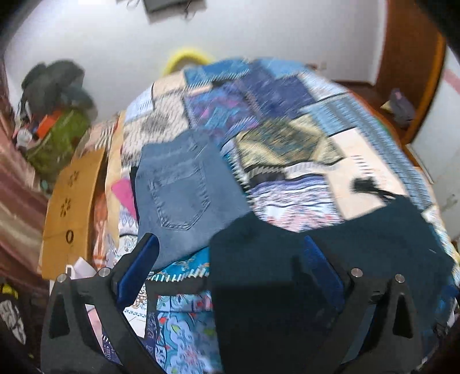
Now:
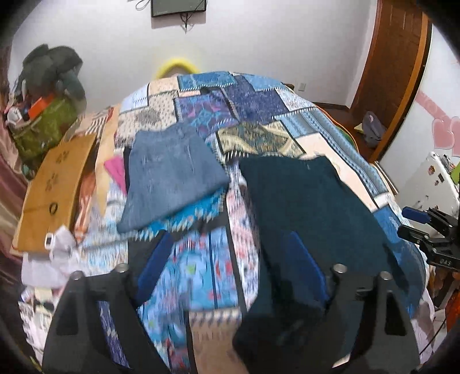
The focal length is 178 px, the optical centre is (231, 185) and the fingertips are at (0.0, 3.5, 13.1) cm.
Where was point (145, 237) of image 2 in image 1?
[161, 279]
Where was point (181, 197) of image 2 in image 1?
[196, 236]
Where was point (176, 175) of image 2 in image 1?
[189, 204]
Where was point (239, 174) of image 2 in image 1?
[265, 199]
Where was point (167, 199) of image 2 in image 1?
[180, 237]
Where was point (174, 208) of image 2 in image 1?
[189, 250]
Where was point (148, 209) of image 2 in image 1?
[160, 247]
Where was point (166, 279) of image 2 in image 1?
[185, 333]
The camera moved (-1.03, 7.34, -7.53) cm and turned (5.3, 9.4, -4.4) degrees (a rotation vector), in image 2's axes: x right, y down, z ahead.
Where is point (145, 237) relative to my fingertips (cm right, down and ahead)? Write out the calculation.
Match in image 1: (161, 279)
Lens distortion: too large to triangulate
Depth by eye ≈ 28.8 cm
Right of the camera ≈ -15.7 cm
Down from the camera ≈ 9.5 cm
Offset = (right, down, depth) − fingertips = (-15.7, 9.5, 28.8) − (0.0, 3.5, 13.1) = (-15.7, 6.0, 15.7) cm
Between the fingers? no
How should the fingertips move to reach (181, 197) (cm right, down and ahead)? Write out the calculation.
Match in image 1: (196, 236)
Lens distortion: small
With the camera's turn undone = (196, 236) rotated by (-5.3, -9.4, 4.4) degrees = (158, 253)
Parallax in y = 253 − 197 = 56 px
Pixels from centre = 253 − 185 = 68 px
Depth = (focal length × move down − pixels from centre × move ahead) ÷ parallax = (178 × 7.34 − 68 × (-7.53)) ÷ 56 = (1306.52 − (-512.04)) ÷ 56 = 1818.56 ÷ 56 = 32.5 cm
Right of the camera ≈ -9.3 cm
Down from the camera ≈ 2.3 cm
Offset = (right, down, depth) − fingertips = (-9.3, 2.3, 32.5) − (0.0, 3.5, 13.1) = (-9.3, -1.2, 19.4) cm
Between the fingers? no
